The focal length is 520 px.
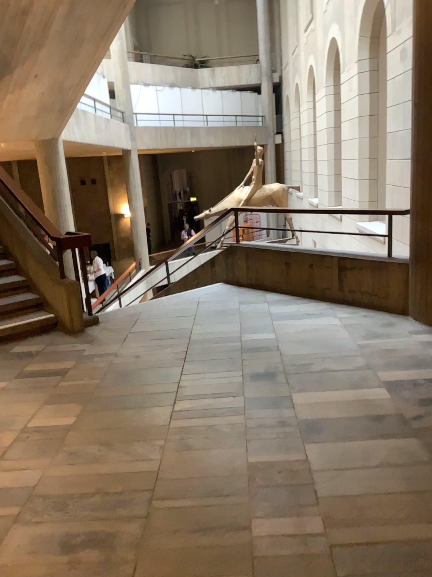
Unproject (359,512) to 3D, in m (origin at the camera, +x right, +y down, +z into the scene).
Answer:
(0.60, 0.94, 2.16)

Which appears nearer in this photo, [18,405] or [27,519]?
[27,519]

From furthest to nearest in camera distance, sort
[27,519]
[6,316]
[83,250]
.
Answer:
[83,250] → [6,316] → [27,519]

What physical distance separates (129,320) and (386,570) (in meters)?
3.50

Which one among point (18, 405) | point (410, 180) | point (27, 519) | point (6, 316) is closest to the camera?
point (27, 519)

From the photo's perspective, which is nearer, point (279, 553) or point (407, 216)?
point (279, 553)

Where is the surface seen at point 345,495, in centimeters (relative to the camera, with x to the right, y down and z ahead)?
(57, 91, 227)

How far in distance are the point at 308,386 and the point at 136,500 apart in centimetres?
144

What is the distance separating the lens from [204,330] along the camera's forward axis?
179 inches

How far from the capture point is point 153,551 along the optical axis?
2.02 metres

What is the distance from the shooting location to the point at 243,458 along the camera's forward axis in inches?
102

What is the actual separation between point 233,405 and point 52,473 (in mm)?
1120

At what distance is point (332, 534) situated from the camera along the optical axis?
2.05 m

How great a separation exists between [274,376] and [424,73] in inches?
101

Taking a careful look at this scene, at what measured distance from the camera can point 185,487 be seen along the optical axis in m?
2.40

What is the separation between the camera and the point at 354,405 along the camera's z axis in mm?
3056

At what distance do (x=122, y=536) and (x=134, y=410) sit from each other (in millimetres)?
1108

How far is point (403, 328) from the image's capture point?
167 inches

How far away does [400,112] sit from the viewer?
15.1ft

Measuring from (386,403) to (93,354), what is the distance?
2276 mm

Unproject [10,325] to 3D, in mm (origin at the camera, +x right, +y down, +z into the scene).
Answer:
(-1843, 336, 4631)

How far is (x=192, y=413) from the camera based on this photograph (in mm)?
3111

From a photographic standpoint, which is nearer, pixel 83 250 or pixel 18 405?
pixel 18 405
